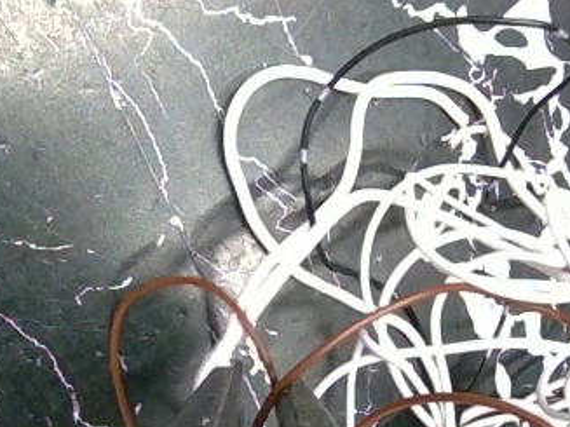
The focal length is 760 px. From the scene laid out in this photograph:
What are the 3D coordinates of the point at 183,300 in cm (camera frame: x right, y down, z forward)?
(-2.4, 2.0, 17.4)

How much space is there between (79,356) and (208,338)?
0.030m

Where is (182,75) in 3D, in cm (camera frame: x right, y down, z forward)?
(-2.3, -3.0, 16.9)

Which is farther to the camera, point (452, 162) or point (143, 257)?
point (452, 162)

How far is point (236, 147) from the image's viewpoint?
175 millimetres

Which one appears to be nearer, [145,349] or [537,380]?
[145,349]

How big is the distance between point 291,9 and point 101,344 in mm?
87

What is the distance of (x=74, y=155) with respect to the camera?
16.2cm

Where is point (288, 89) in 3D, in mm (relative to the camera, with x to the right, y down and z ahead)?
(1, -28, 178)

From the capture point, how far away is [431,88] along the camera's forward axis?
0.625 feet

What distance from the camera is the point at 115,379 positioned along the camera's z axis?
169mm

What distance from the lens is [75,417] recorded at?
6.59 inches

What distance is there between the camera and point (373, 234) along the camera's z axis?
18.9cm

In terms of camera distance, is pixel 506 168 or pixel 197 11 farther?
pixel 506 168

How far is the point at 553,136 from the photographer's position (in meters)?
0.205

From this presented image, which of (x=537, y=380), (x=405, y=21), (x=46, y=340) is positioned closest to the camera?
(x=46, y=340)

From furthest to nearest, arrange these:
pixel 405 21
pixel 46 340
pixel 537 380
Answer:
1. pixel 537 380
2. pixel 405 21
3. pixel 46 340

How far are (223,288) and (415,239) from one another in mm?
52

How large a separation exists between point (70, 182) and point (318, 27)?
0.066m

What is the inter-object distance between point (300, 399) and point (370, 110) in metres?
0.086

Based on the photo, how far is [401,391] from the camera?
0.197 m

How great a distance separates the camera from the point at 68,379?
0.166m

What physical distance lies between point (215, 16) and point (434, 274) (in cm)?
8.4
